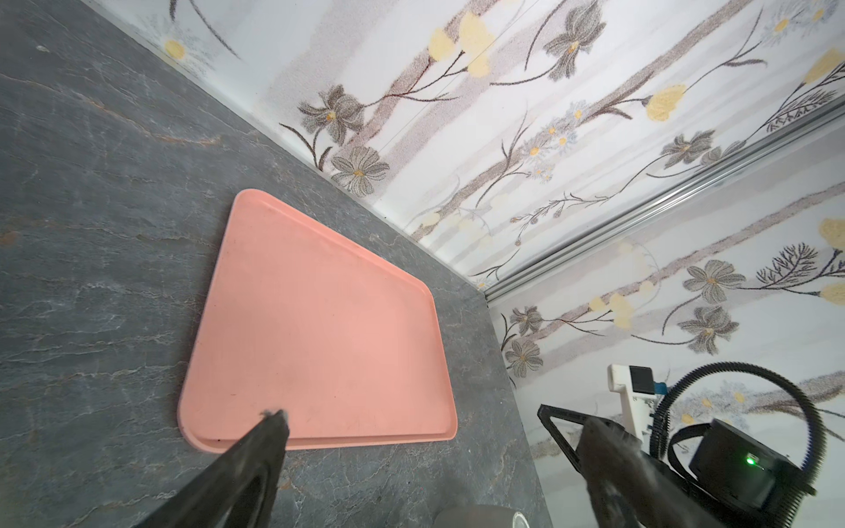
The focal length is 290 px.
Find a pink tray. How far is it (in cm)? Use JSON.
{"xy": [318, 336], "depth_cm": 34.9}
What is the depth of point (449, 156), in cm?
59.6
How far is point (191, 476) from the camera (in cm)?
21.1
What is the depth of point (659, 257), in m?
0.76
